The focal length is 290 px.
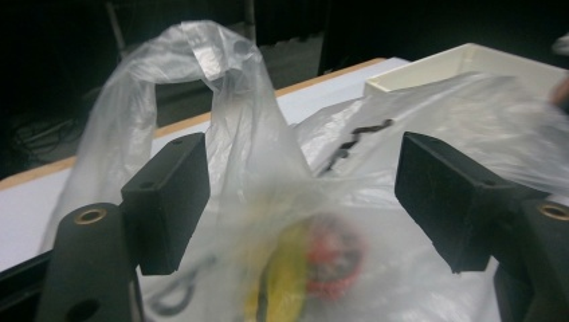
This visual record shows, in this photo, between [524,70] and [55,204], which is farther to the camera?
[524,70]

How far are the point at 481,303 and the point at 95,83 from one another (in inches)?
81.90

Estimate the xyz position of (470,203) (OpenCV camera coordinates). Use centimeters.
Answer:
(4.7, 1.1, 7.3)

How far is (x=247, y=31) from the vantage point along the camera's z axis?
185.4 cm

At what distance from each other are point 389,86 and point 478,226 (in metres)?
0.423

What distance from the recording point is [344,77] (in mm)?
621

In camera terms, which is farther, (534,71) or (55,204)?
(534,71)

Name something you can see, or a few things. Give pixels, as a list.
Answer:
- bag (247, 134)
- banana (286, 282)

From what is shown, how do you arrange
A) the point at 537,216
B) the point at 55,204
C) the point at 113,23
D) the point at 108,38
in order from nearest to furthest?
the point at 537,216 → the point at 55,204 → the point at 113,23 → the point at 108,38

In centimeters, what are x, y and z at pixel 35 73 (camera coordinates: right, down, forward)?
(-125.6, -44.5, 145.7)

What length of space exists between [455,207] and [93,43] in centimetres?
202.2

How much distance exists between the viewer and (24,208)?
1.063ft

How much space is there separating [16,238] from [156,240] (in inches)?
13.19

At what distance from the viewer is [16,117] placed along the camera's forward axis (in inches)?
62.05

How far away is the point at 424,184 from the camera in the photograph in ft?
0.305

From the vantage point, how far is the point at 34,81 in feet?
4.857

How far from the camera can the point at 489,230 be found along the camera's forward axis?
7.5 centimetres

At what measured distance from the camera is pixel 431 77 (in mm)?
515
